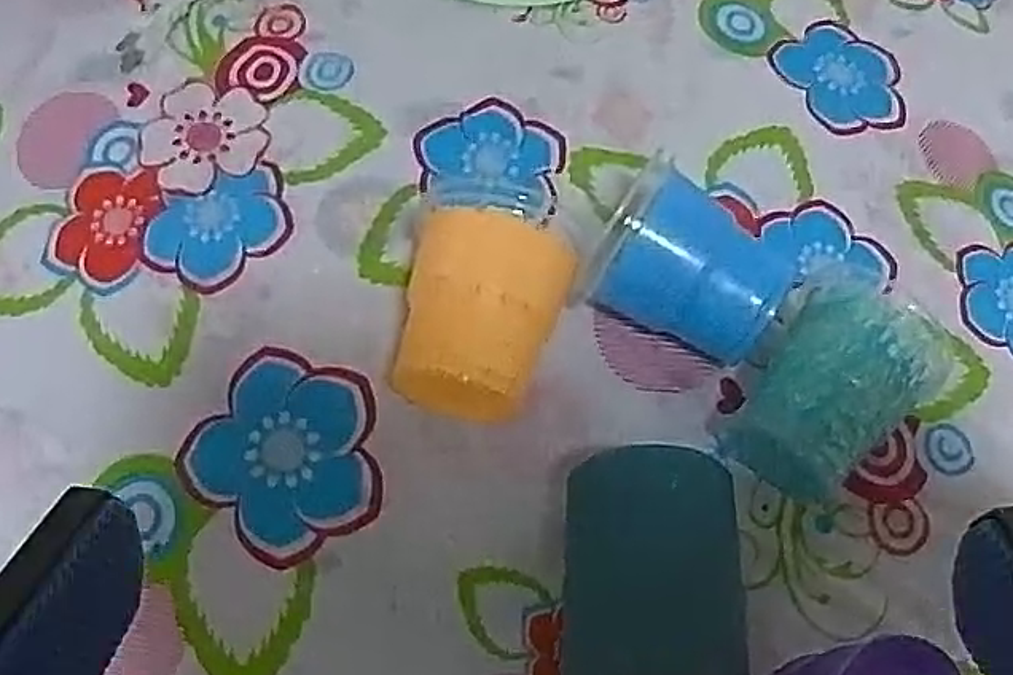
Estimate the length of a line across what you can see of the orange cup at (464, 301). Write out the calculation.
Real size ≈ 6.0 cm
Edge pixels: (408, 290), (557, 319)
Size in pixels = √((557 - 408)² + (319 - 290)²) = 152 px
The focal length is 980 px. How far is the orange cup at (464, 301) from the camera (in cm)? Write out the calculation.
Depth = focal length × real size / size in pixels = 980 × 6.0 / 152 = 38.7 cm
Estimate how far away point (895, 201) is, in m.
0.507
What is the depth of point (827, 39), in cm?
58.1
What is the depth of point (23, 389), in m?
0.388
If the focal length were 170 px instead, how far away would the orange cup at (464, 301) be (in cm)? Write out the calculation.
Depth = focal length × real size / size in pixels = 170 × 6.0 / 152 = 6.7 cm
